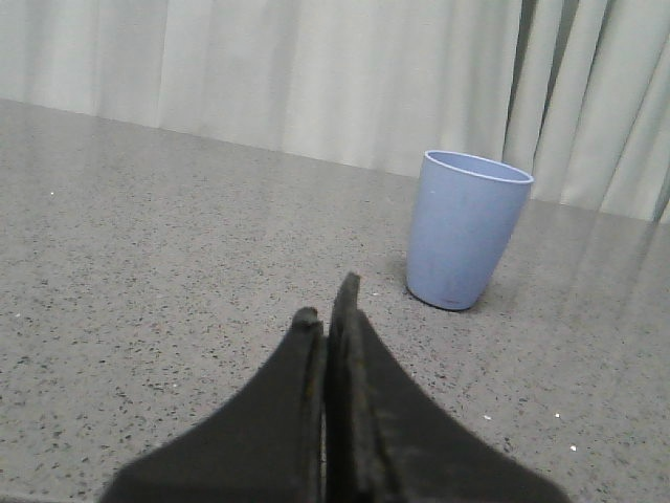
Edge to edge, the cup at pixel (x=471, y=198) spans 66 mm.
From where the picture was taken, the cup at pixel (x=471, y=198) is about 339 mm away.
Along its longest axis, the cup at pixel (x=471, y=198) measures 123 mm.
